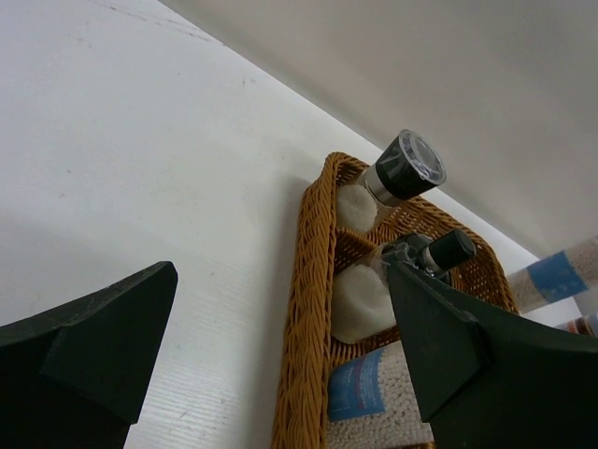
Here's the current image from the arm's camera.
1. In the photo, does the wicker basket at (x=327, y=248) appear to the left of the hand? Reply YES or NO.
NO
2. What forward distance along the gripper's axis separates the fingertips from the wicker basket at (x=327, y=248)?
The wicker basket at (x=327, y=248) is 10.6 cm ahead.
